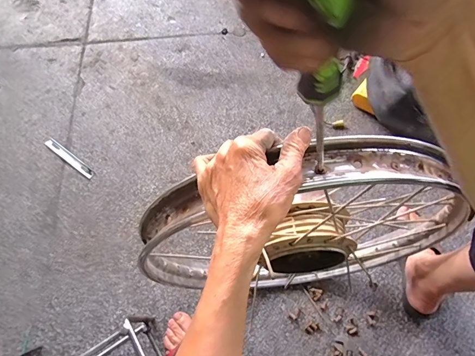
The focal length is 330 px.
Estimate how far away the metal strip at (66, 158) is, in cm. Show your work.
Edges: (47, 140), (92, 177)
Real span ~ 14.5 cm
Apparent span = sqrt((92 - 47)**2 + (177 - 140)**2) = 58 px
Distance from the camera = focal length * real span / apparent span = 330 * 14.5 / 58 = 82.5 cm
